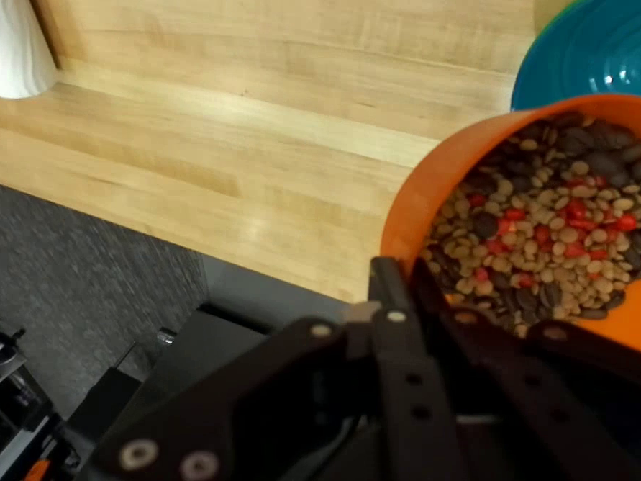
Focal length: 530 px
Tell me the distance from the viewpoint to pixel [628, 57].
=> 26.2 cm
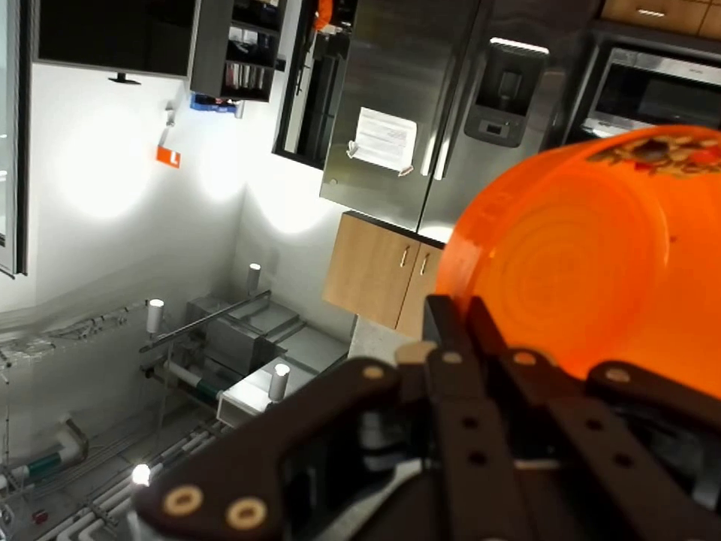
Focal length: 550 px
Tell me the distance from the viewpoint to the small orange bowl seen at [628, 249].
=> 22.2 cm
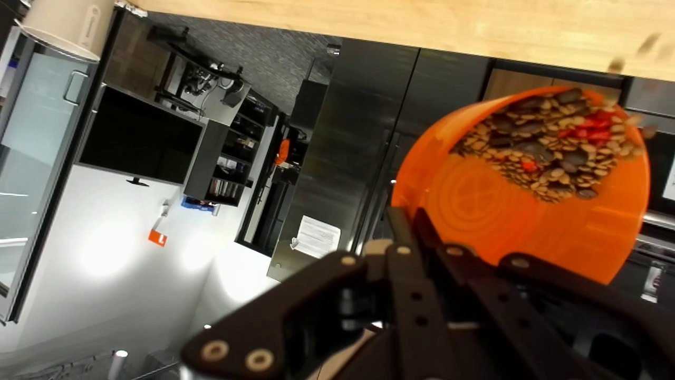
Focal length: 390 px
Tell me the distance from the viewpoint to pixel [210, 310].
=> 473.5 cm
